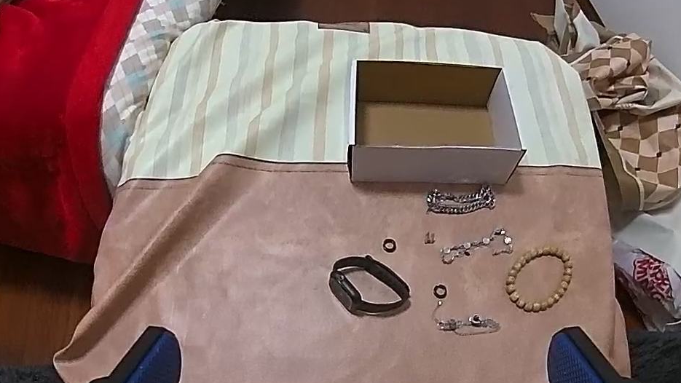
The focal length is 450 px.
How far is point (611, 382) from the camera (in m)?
0.082
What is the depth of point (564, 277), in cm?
44.2
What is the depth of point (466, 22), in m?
1.297
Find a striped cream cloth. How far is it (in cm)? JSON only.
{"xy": [239, 87], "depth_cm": 54.2}
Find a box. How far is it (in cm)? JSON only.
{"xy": [441, 124], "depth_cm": 53.1}
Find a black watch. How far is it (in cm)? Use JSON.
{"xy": [348, 295], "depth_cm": 42.3}
